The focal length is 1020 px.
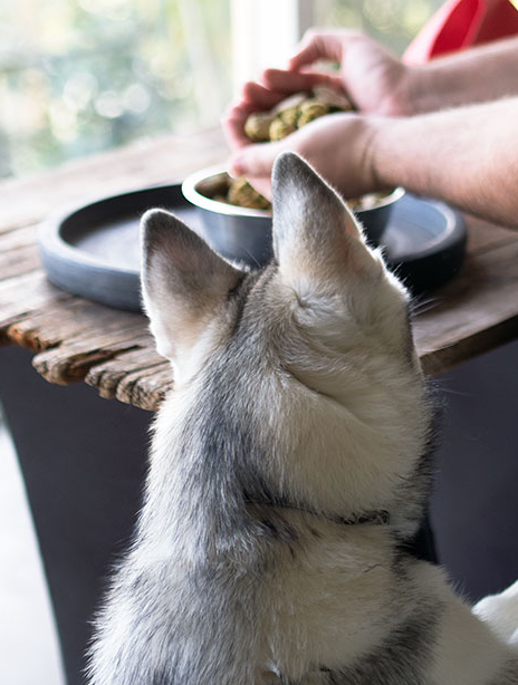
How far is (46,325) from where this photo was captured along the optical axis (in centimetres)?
123

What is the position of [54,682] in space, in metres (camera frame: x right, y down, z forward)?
(-0.45, 0.74, 2.28)

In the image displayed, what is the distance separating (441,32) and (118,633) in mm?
1296

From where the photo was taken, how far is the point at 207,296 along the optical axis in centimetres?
100

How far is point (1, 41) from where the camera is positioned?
2995 mm

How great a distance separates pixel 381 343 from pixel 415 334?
195mm

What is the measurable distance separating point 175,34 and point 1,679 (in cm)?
200

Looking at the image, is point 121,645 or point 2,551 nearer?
point 121,645

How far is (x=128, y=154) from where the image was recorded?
74.0 inches

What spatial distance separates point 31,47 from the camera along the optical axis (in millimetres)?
3049

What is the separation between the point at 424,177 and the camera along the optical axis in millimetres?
1214

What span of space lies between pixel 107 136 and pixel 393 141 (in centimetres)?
224

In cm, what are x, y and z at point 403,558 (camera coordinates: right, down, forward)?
(14, 21, 98)

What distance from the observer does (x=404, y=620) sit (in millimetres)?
943

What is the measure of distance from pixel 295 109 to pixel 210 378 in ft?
1.92

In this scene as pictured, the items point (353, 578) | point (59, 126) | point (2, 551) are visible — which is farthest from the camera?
point (59, 126)

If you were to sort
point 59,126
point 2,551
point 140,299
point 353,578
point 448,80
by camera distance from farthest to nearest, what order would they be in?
point 59,126, point 2,551, point 448,80, point 140,299, point 353,578

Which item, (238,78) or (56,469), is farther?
(238,78)

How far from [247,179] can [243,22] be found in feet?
6.76

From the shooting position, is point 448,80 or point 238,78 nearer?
point 448,80

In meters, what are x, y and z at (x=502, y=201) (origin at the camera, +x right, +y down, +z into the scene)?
(0.28, -0.16, 1.15)

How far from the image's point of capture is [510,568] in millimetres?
1650

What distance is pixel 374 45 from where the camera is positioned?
1559mm
